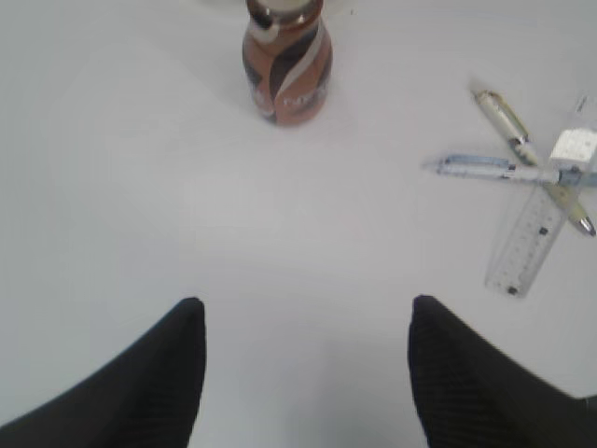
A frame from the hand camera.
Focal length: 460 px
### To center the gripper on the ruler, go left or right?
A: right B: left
A: right

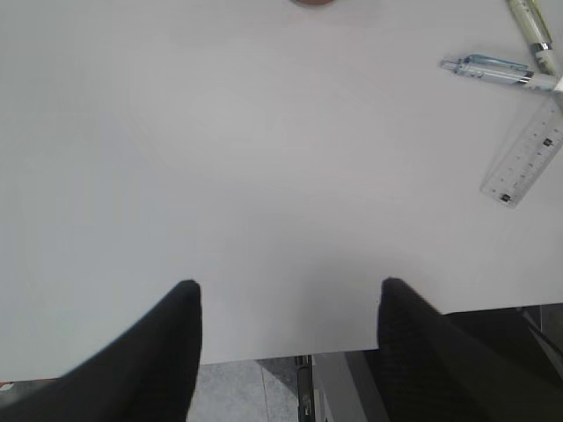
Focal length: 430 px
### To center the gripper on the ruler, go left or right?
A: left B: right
B: right

